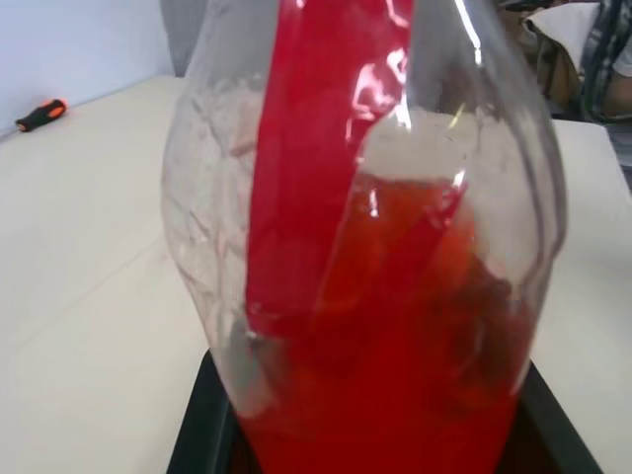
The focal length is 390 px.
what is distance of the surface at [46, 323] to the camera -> 271 mm
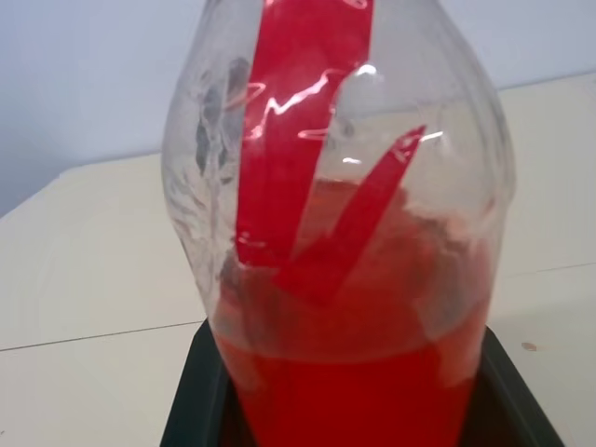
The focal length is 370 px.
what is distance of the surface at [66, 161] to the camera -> 581 mm
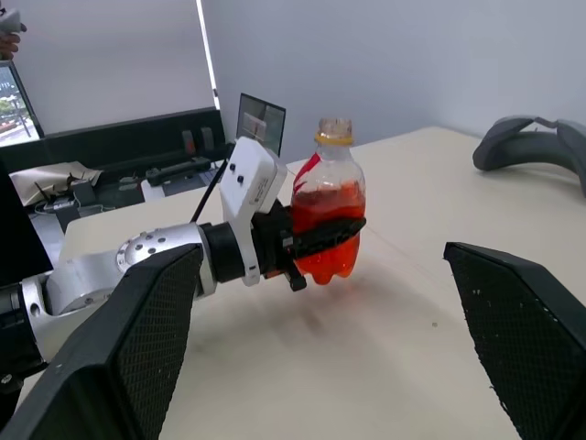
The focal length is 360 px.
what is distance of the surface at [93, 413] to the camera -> 62 mm
